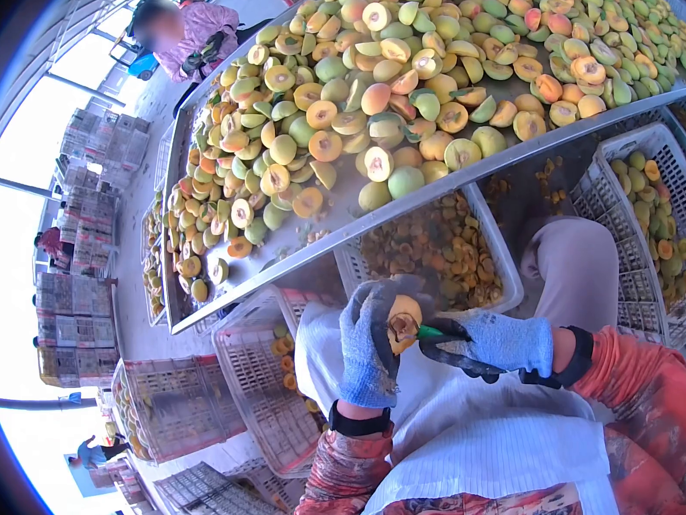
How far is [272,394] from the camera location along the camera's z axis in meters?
0.835

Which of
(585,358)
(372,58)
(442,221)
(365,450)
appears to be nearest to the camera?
(585,358)

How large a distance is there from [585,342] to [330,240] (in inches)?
15.22

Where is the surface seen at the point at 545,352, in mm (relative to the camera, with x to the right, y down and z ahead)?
(176, 85, 173)

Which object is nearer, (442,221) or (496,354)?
(496,354)

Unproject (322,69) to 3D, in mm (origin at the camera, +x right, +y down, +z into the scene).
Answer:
(-53, -379, 442)

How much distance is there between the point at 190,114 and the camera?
3.272ft

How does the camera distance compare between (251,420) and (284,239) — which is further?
(251,420)

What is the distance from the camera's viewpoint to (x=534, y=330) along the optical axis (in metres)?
0.194

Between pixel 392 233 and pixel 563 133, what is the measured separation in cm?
49.6

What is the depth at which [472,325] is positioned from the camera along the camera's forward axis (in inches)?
8.86

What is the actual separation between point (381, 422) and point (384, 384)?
6.1 centimetres

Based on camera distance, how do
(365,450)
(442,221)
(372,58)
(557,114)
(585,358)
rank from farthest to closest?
(442,221)
(372,58)
(557,114)
(365,450)
(585,358)

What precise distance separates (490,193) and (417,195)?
0.500m

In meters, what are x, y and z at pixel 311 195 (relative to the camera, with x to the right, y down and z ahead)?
(-0.062, -0.119, 0.502)

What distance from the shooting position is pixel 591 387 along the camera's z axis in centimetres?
14.6

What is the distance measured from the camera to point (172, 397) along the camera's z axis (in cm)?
67.0

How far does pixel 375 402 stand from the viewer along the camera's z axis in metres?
0.229

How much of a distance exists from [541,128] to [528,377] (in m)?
0.387

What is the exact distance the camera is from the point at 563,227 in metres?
0.309

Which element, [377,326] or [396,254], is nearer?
[377,326]

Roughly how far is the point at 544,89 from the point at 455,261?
44.8 cm

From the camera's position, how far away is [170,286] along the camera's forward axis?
29.25 inches
